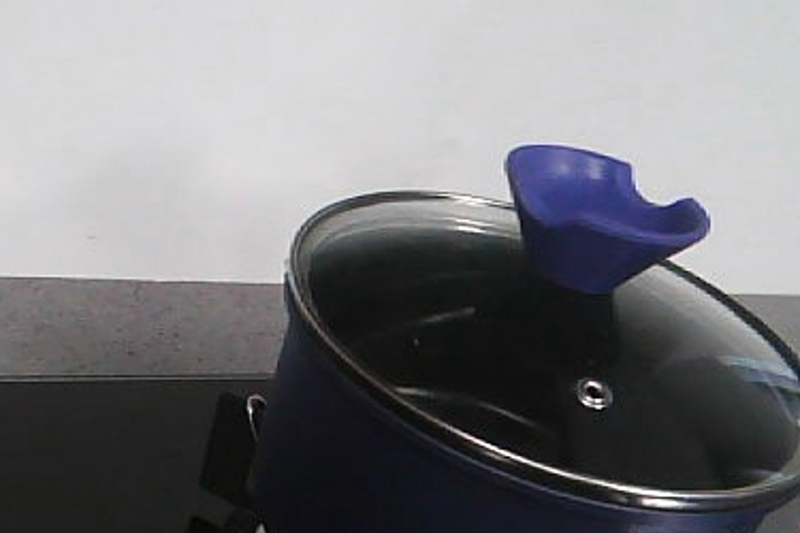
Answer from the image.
Q: Find the true width of the blue dished knob. I need it in centimeters. Answer in JSON.
A: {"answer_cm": 4.5}
Q: If you stretched a string from the blue dished knob at [592, 233] straight to the pot at [519, 502], how long would it be? I need it in centimeters. Answer in JSON.
A: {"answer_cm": 7.5}
